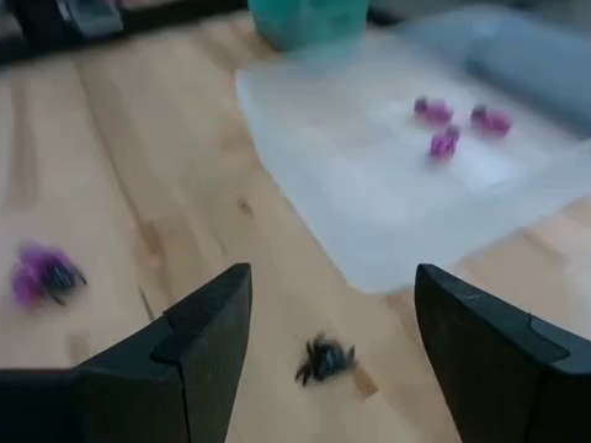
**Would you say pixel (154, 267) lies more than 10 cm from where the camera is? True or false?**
True

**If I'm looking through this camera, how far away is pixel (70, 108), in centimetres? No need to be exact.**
40 cm

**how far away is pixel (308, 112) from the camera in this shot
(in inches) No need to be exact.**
15 in

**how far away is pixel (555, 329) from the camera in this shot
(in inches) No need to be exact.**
3 in

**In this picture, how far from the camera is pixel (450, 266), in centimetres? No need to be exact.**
24 cm

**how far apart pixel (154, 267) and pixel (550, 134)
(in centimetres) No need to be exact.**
33 cm

